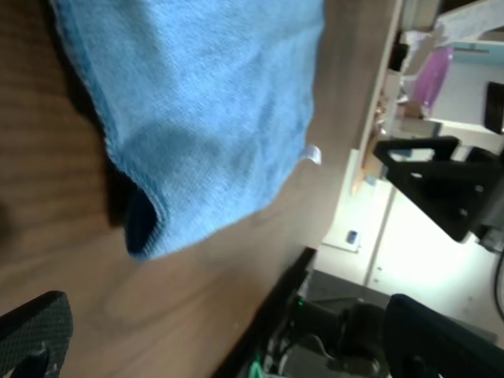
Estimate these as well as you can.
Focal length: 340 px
Q: For the next grasp on the small white tag, shift left or shift right?
A: right
Q: Which horizontal and vertical shift centers the end effector on the blue cloth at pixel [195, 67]? Report lengths in centimeters. Leave out the unit. Count right and down as positive.
A: [-1.3, -5.3]
Q: Please report the distance between the lens and the small white tag. Report lengths in centimeters. Leave out the unit.
A: 38.2
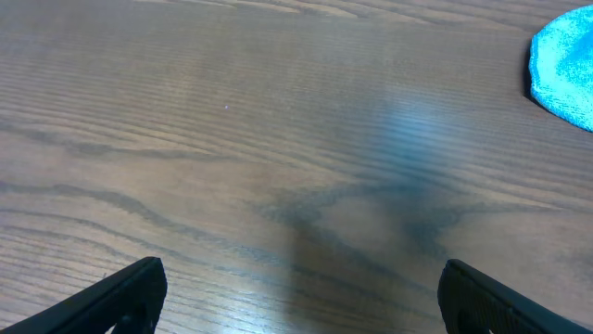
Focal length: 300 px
Q: For the next grasp on the blue cloth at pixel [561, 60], shift left or shift right?
A: right
Q: Please report the distance between the lens and the blue cloth. Report lengths in centimeters. Leave out the unit.
A: 25.1
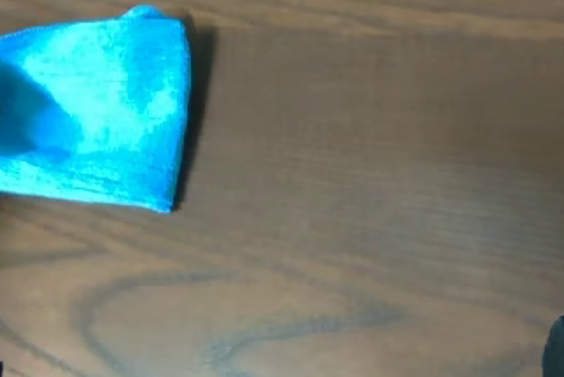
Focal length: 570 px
Q: For the next grasp on the blue cloth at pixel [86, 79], shift left or shift right?
A: left
Q: Please report the distance between the lens and the blue cloth. Report lengths in centimeters. Leave out the unit.
A: 39.0
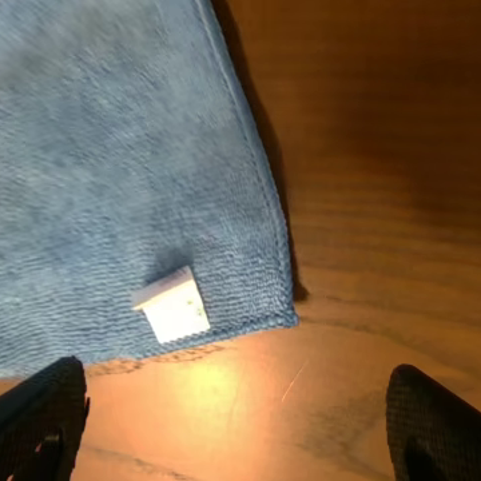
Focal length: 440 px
Q: For the next grasp on the small white tag, shift left or shift right?
A: left
Q: Please report the distance between the lens and the blue cloth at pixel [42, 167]. Report lengths in centimeters. Leave out the unit.
A: 15.5
